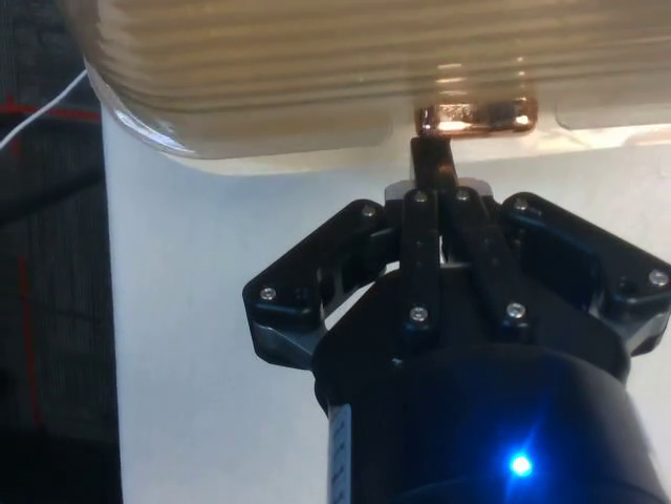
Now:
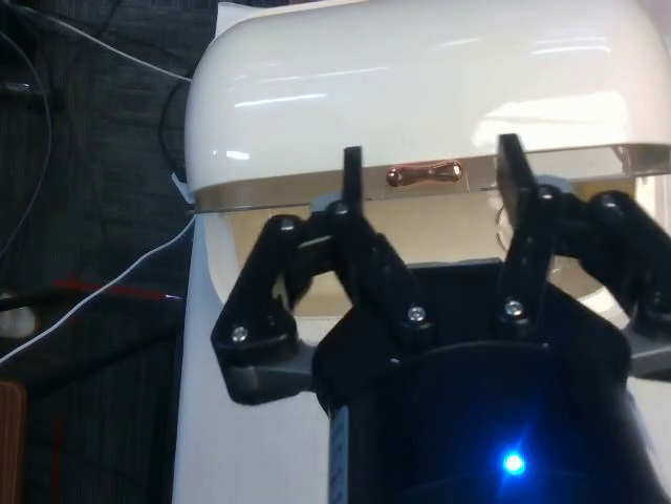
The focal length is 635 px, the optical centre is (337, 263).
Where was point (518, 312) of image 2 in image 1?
moved
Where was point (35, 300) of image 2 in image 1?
out of view
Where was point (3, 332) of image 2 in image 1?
out of view
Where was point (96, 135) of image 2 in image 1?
out of view
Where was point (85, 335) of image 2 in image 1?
[36, 168]
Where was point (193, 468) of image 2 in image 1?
[136, 341]
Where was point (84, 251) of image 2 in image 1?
[20, 67]
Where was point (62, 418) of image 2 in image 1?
[25, 259]
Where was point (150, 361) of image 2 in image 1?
hidden
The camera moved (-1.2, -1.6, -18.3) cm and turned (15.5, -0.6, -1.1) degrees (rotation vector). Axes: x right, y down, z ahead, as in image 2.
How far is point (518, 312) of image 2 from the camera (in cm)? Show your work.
Match in image 1: it moved, so can't triangulate
Depth ≈ 13.3 cm
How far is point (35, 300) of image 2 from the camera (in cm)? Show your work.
Match in image 1: out of view, so can't triangulate
Depth ≈ 143.4 cm
